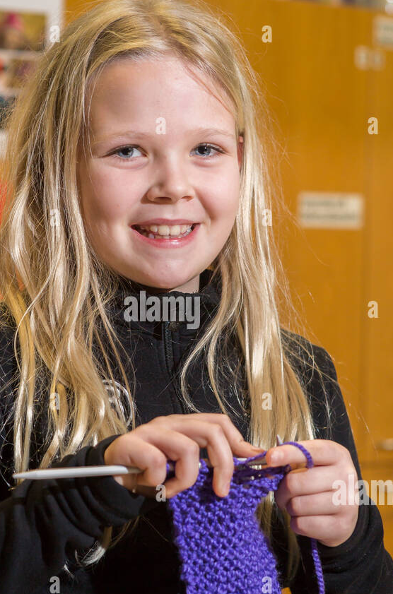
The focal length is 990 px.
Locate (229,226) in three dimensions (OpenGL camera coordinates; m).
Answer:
(0.04, 0.08, -1.11)

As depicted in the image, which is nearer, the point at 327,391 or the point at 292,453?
the point at 292,453

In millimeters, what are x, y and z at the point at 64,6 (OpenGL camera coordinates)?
(-283, 621, -2136)

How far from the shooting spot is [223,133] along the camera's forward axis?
1.09 metres

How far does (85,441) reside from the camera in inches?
39.3

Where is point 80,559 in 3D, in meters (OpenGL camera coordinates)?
(-0.12, -0.27, -0.98)

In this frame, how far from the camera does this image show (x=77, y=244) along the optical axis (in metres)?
1.09

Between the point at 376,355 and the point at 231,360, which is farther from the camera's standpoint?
the point at 376,355

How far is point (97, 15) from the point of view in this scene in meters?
1.15

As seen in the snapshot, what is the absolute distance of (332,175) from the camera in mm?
2465

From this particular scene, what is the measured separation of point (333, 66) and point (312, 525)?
68.5 inches

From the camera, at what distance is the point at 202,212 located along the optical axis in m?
1.08

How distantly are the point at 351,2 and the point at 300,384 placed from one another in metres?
1.87

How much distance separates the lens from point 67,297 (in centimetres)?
109

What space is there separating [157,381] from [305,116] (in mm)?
1460

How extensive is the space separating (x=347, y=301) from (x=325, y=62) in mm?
589

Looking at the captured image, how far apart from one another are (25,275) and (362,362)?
5.00 ft

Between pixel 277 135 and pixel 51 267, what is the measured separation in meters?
1.35

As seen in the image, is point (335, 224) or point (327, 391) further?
point (335, 224)

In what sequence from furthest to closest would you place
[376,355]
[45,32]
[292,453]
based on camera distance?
[376,355] > [45,32] > [292,453]

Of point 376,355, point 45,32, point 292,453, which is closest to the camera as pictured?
point 292,453

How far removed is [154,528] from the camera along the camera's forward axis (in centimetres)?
103

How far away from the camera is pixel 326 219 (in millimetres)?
2450
